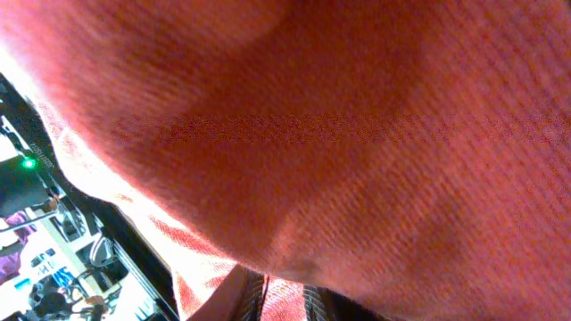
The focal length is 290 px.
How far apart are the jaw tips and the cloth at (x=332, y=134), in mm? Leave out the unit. 50
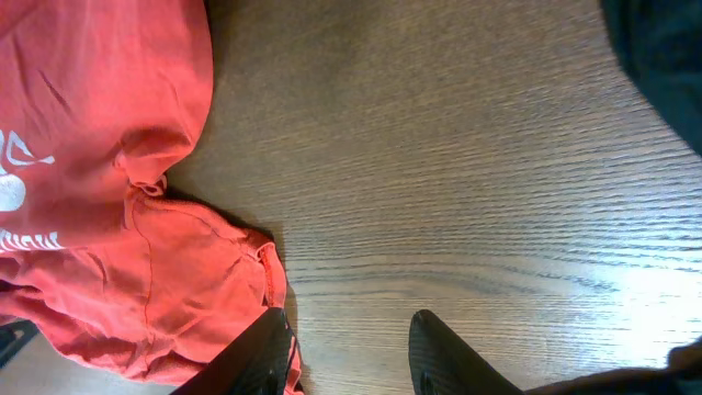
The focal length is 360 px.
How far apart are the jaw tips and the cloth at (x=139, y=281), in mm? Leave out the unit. 249
